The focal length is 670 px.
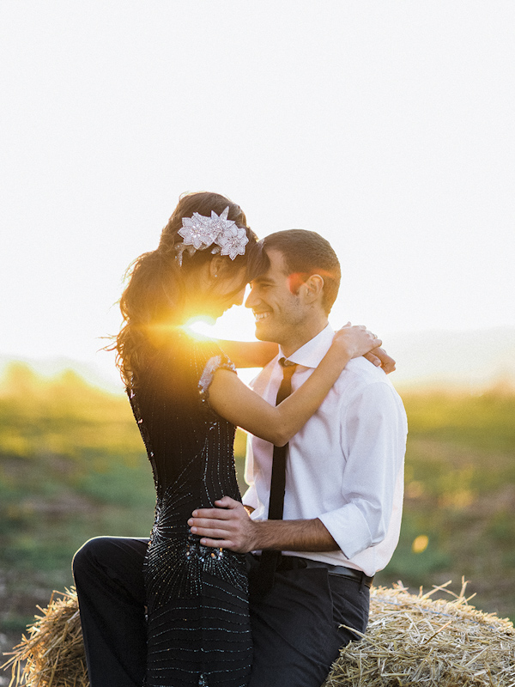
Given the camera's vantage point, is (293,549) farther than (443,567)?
No

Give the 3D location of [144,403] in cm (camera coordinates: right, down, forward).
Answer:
(-51, 27, 303)

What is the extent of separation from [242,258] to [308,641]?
1.78m

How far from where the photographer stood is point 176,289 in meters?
3.03

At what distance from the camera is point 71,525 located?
1029 cm

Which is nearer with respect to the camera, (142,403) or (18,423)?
(142,403)

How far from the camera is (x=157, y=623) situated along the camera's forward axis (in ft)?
9.58

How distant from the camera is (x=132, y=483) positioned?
1256 cm

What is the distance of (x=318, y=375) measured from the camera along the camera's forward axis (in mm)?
3271

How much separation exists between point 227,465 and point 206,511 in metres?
0.23

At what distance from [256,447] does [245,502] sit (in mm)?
349

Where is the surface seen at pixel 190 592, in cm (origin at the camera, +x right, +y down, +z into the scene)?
(-29, 106, 285)

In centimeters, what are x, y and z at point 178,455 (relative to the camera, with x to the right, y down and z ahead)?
(-35, 50, 297)

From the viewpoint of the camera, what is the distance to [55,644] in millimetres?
3672

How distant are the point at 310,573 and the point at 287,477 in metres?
0.52

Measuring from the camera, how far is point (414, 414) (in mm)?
17781

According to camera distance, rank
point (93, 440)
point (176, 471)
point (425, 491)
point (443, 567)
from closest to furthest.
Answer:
point (176, 471)
point (443, 567)
point (425, 491)
point (93, 440)

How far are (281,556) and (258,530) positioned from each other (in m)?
0.32

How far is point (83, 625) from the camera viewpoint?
130 inches

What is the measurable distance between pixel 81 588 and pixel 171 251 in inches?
68.7

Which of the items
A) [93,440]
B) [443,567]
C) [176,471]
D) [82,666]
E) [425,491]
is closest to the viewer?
[176,471]

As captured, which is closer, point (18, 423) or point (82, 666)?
point (82, 666)

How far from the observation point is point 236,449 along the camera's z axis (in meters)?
14.6
